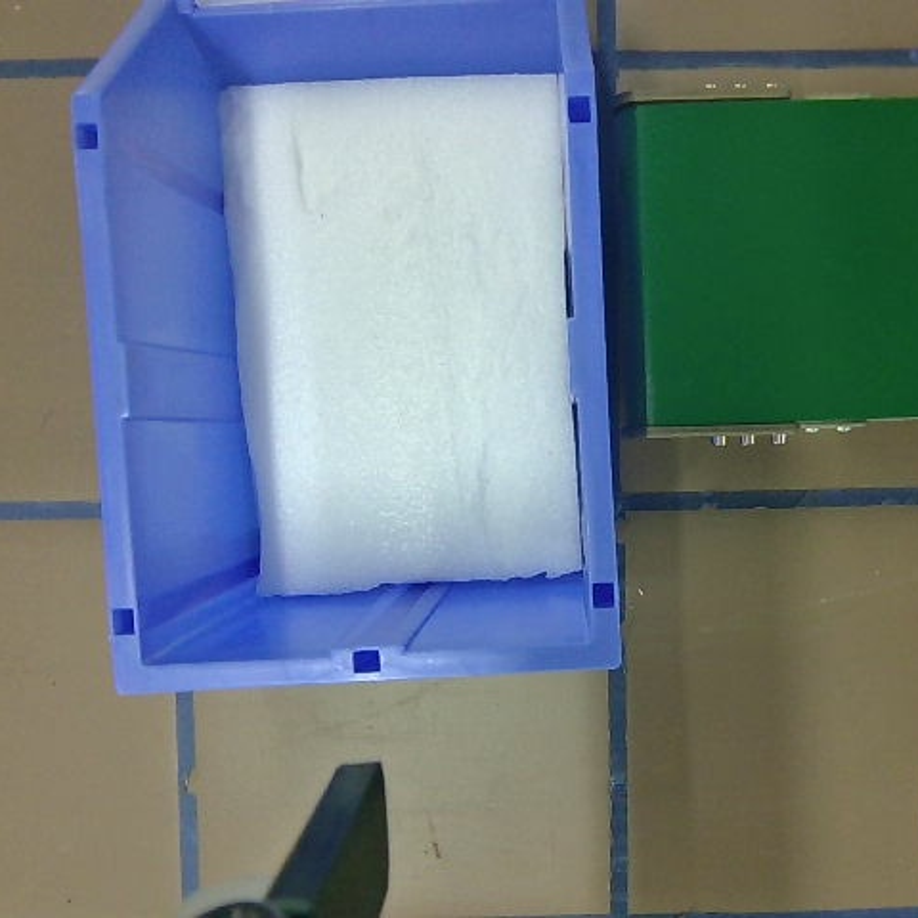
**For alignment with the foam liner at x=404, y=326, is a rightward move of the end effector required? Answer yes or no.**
no

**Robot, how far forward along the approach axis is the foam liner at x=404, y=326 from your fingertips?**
about 30.2 cm

